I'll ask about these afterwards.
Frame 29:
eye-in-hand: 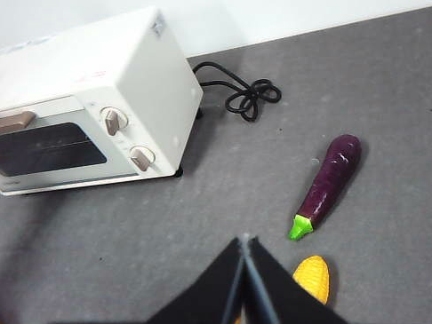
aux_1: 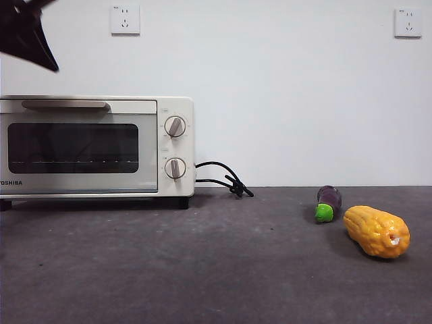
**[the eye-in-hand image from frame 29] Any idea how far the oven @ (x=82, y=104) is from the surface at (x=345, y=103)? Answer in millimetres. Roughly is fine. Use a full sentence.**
The oven @ (x=82, y=104) and the surface at (x=345, y=103) are 390 mm apart.

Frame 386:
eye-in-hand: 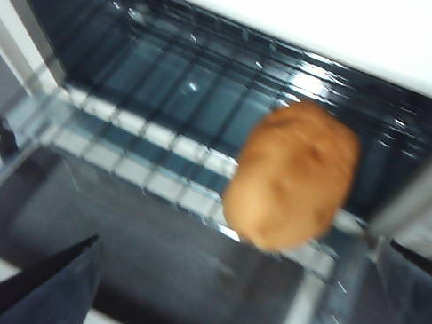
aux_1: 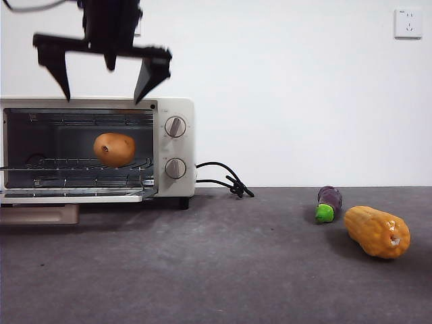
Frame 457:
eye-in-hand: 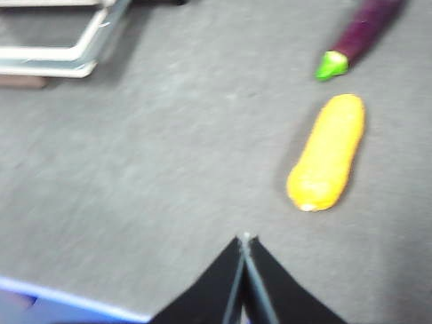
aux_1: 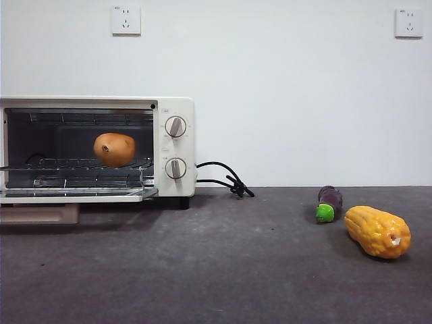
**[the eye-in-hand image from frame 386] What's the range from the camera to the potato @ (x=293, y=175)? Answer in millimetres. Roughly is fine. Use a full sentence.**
Along the camera's viewing axis, the potato @ (x=293, y=175) is 192 mm out.

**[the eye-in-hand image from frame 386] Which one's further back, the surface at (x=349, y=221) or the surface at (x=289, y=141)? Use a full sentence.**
From the camera's viewpoint, the farther of the surface at (x=349, y=221) and the surface at (x=289, y=141) is the surface at (x=349, y=221).

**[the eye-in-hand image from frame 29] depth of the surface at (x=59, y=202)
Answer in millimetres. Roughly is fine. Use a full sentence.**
The surface at (x=59, y=202) is at a depth of 728 mm.

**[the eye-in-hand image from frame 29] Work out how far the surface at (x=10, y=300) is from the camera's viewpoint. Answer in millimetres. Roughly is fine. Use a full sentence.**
The surface at (x=10, y=300) is at a depth of 611 mm.

